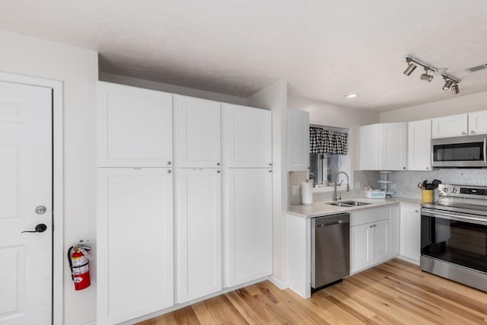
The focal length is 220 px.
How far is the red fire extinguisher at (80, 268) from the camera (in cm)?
176.7
